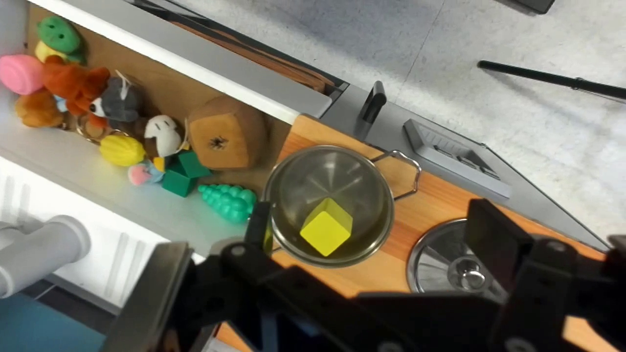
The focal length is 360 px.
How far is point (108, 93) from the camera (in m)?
0.354
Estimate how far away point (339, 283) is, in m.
0.324
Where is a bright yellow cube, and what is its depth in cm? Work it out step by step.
Location: (325, 229)
Edges: (311, 246), (343, 209)
Apparent size = √((343 - 311)² + (246 - 209)²) = 49 px
Real size ≈ 3.9 cm
Depth = focal length × real size / apparent size = 360 × 3.9 / 49 = 28.7 cm
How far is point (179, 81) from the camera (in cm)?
38.2
